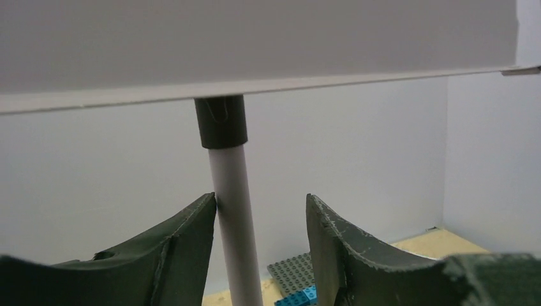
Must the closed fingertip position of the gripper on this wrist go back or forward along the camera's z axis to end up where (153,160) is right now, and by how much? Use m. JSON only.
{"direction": "forward", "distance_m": 0.420}

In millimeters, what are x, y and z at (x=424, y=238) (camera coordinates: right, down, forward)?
(420, 234, 762)

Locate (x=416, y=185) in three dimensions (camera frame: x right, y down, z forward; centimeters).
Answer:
(40.6, 8.5, 77.8)

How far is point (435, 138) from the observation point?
76.9 cm

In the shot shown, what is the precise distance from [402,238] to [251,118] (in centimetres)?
55.9

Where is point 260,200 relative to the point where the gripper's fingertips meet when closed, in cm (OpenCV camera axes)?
(-2.5, 8.3, 50.2)

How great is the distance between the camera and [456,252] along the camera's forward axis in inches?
27.07

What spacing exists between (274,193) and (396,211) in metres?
0.37

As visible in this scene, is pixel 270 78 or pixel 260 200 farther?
pixel 260 200

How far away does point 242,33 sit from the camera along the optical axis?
98 millimetres

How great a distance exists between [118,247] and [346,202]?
68.8cm

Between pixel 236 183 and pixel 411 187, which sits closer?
pixel 236 183

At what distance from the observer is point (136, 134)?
1.809ft

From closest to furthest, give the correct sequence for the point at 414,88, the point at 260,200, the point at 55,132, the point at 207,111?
the point at 207,111 < the point at 55,132 < the point at 260,200 < the point at 414,88

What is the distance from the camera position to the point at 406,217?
786mm

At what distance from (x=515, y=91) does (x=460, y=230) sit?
39.8 centimetres

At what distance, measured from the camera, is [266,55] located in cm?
10.2

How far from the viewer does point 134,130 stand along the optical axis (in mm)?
548

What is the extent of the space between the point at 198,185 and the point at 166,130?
0.14 metres

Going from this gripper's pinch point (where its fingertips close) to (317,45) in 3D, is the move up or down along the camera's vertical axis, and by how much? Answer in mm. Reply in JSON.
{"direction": "up", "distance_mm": 68}

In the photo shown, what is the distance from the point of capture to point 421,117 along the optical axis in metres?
0.74

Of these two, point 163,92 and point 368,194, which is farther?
point 368,194

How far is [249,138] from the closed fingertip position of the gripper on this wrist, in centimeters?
47.7

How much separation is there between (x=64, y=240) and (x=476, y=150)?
3.195ft

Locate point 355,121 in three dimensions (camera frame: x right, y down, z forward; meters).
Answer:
(0.203, -0.085, 0.688)

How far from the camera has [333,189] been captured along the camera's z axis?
702 mm

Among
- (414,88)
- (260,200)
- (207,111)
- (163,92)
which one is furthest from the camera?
(414,88)
